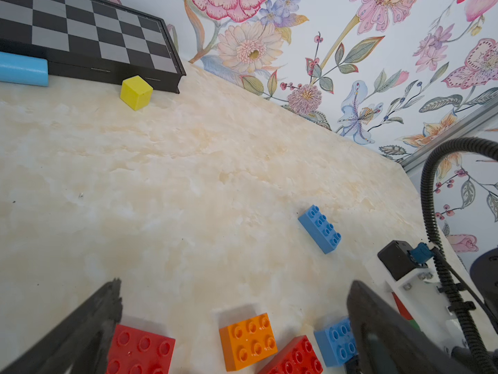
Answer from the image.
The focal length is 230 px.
To place a caption next to the red studded plastic brick at (139,351) inside the gap between the red studded plastic brick at (139,351) and the gripper, should it sit to the right or left of the red studded plastic brick at (139,351)?
Answer:
right
If the red studded plastic brick at (139,351) were pushed to the right in the image, would it end up nearer the photo's centre?
Answer:
yes
